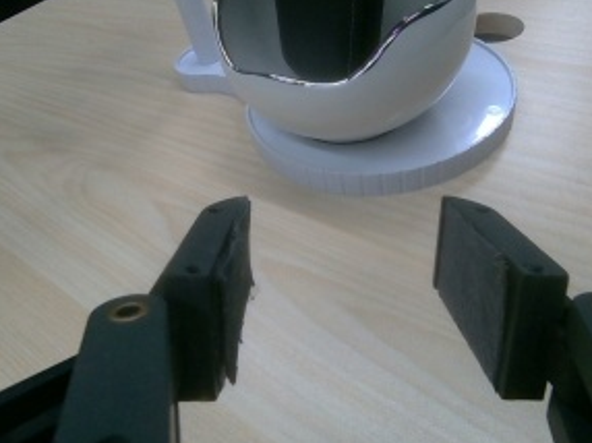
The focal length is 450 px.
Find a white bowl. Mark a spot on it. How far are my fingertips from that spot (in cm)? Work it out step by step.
Where the fingertips would meet: at (339, 226), depth ~ 11.2 cm
White bowl: at (344, 102), depth ~ 20.2 cm
Forward = object depth - fingertip depth = 20.2 - 11.2 = 9.0 cm
Right of the fingertips ~ 1.0 cm
Down from the fingertips ~ -5.0 cm
Total distance = sqrt(forward**2 + right**2 + down**2) = sqrt(9.0**2 + 1.0**2 + (-5.0)**2) = 10.3 cm
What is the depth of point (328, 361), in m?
0.183
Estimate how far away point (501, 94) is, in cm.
25.9
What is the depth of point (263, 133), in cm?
27.4
